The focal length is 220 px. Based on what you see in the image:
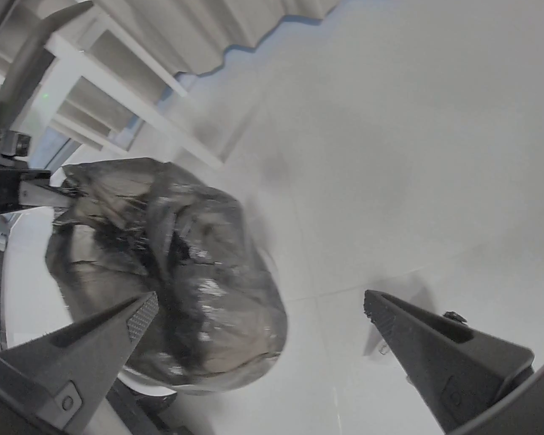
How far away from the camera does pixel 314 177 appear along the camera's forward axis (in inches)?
16.59

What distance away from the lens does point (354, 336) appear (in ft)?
1.10

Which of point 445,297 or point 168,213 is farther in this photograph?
point 445,297

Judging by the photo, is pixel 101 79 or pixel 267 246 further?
pixel 267 246

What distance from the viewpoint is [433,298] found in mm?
299

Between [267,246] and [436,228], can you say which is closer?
[436,228]

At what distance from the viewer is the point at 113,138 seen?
2.362 feet

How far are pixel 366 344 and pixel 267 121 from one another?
0.50 m

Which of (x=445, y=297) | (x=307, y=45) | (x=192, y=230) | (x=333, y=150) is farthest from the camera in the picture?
(x=307, y=45)

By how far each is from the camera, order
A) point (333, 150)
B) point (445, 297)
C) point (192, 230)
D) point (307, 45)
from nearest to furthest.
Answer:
point (192, 230) < point (445, 297) < point (333, 150) < point (307, 45)

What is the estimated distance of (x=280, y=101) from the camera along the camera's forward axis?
1.623 feet

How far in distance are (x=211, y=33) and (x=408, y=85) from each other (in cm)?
57.3

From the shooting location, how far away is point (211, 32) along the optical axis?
0.50 meters

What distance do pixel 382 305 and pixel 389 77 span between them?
51.2cm

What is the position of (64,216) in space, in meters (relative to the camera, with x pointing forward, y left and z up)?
(0.184, 0.234, -0.007)

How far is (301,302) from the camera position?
15.08 inches

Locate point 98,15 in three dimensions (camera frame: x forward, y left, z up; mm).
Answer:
(291, 427, 484)

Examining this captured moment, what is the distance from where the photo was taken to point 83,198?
0.638 feet

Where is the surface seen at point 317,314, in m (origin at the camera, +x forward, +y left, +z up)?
(0.368, -0.080, -0.171)

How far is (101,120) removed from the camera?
24.93 inches

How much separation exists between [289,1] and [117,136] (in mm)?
821

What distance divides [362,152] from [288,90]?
26.0cm

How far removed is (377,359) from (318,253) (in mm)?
208
